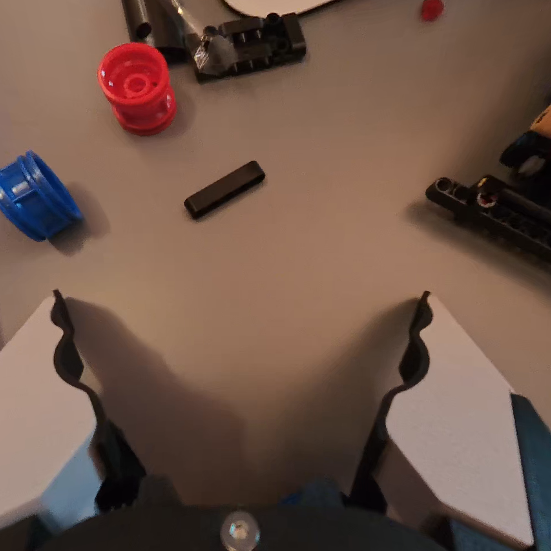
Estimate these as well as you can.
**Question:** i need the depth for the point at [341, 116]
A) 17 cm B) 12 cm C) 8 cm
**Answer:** A)

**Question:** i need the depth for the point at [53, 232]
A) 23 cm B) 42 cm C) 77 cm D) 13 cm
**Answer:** D)

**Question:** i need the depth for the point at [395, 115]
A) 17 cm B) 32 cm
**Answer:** A)

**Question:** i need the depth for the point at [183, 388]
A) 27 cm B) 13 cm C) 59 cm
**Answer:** B)

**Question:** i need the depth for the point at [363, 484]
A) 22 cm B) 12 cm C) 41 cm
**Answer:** B)

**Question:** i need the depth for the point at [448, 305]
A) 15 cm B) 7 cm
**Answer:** A)

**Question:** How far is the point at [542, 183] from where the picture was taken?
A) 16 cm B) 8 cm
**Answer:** A)

